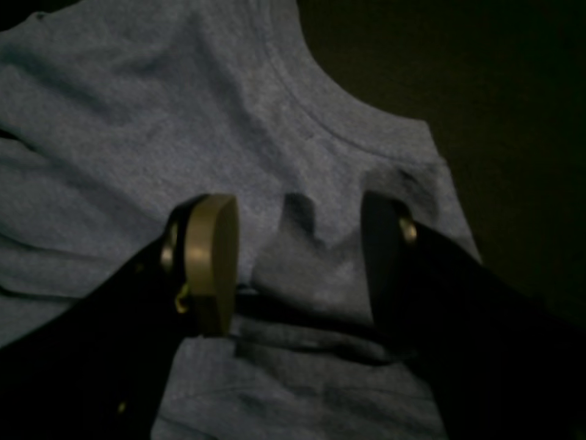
Range to the neckline seen at column 330, row 123?
A. 196 mm
B. 293 mm
C. 439 mm
D. 656 mm
A. 196 mm
What's the straight distance from the neckline seen at column 330, row 123 over to the point at column 392, row 421?
A. 159 mm
B. 101 mm
C. 249 mm
D. 65 mm
A. 159 mm
Give me the range from the camera to the point at column 392, row 421.
A. 276 mm
B. 156 mm
B. 156 mm
What's the range from the camera to the point at column 367, row 64?
A. 80 mm
B. 128 mm
C. 204 mm
C. 204 mm
In the actual world, the point at column 364, row 19 is how far from the point at column 367, row 64?
A. 96 mm
B. 45 mm
C. 65 mm
D. 30 mm
D. 30 mm
